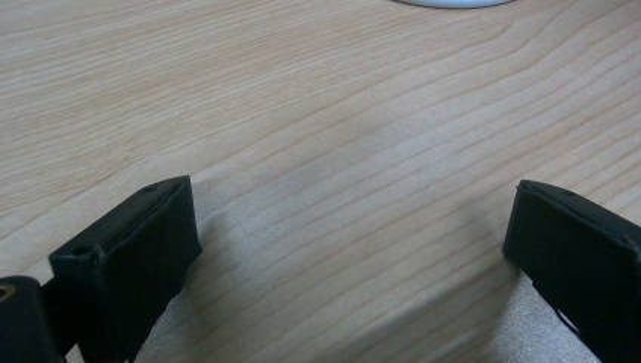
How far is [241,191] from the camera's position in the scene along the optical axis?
0.11 m

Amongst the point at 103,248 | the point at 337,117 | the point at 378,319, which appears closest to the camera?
the point at 103,248

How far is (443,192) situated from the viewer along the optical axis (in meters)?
0.11

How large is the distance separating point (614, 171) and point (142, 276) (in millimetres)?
143

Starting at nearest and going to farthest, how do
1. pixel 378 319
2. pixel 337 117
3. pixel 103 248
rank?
pixel 103 248
pixel 378 319
pixel 337 117

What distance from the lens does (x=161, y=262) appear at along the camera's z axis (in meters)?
0.07

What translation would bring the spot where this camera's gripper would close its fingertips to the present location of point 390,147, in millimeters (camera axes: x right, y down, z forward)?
(15, -19, 1)

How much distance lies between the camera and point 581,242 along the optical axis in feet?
0.20

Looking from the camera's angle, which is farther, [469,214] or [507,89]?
[507,89]

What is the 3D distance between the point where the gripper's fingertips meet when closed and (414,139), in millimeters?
32

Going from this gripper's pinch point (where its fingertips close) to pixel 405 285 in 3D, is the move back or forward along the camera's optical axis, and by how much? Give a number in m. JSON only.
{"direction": "back", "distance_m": 0.018}

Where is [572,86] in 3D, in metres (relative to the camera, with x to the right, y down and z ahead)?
(0.096, -0.036, 0.125)

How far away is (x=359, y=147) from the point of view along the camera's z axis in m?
0.11

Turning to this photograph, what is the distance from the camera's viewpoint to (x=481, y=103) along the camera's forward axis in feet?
0.40

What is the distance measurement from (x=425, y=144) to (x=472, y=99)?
2.8cm

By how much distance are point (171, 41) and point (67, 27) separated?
46 mm

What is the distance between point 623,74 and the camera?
0.13m

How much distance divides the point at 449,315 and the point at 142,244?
0.08m

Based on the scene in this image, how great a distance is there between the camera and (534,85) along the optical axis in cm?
12.5

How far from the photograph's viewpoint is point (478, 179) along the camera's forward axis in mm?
109

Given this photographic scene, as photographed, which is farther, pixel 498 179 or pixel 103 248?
pixel 498 179

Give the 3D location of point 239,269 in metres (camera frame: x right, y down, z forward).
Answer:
(-0.024, 0.026, 0.097)

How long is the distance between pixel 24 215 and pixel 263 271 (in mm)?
79

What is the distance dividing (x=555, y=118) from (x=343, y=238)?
0.296 feet

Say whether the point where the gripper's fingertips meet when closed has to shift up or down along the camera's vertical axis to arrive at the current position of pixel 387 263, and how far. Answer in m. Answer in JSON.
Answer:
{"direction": "down", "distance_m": 0.017}

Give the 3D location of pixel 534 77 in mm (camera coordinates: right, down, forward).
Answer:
(83, -41, 127)
